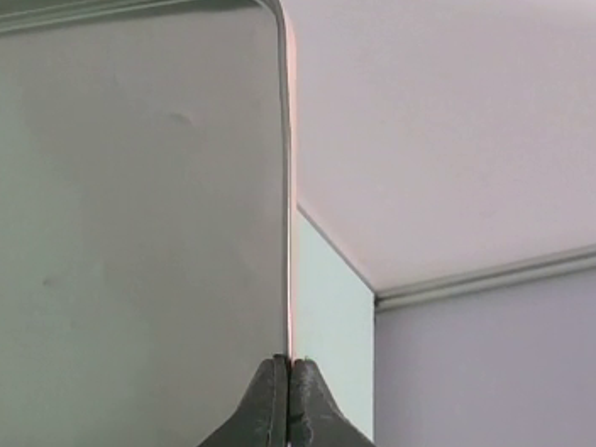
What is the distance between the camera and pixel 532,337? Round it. 97 cm
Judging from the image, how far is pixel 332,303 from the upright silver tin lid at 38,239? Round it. 72 cm
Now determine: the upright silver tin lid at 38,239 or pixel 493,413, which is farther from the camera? pixel 493,413
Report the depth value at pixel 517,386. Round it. 94 cm
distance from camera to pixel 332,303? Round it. 92 cm
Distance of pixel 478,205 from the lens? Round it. 90 cm
